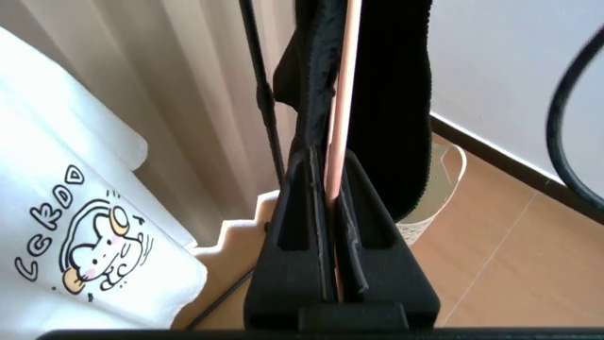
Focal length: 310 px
> For this image, determine the depth of the point at x=126, y=209.
(1) 117.9 centimeters (2) 248.1 centimeters (3) 56.0 centimeters (4) 26.6 centimeters
(3) 56.0 centimeters
> Compute the depth of the point at x=503, y=298 in camera coordinates.
(1) 106.9 centimeters (2) 173.3 centimeters
(1) 106.9 centimeters
> If I'm looking through this camera, how far away is the point at x=584, y=239?
(1) 70.9 centimeters (2) 120.1 centimeters (3) 203.2 centimeters
(2) 120.1 centimeters
> Find the real distance, not the image one, between the point at x=584, y=239 and the point at x=503, y=298.
(1) 46.6 centimeters (2) 74.0 centimeters (3) 29.3 centimeters
(1) 46.6 centimeters
> What's nearer the camera in this picture, the point at x=79, y=135 or the point at x=512, y=89?
(1) the point at x=79, y=135 (2) the point at x=512, y=89
(1) the point at x=79, y=135
> what's the real distance the point at x=532, y=37 to the point at x=239, y=164
(1) 39.4 centimeters (2) 65.6 centimeters (3) 109.2 centimeters
(3) 109.2 centimeters
